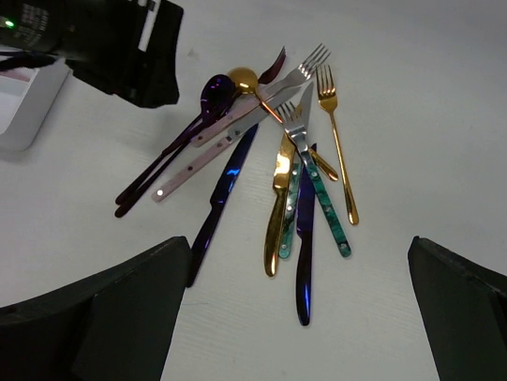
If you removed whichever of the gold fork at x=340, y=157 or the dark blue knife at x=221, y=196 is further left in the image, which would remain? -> the gold fork
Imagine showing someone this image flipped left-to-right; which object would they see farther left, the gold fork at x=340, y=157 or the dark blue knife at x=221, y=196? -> the gold fork
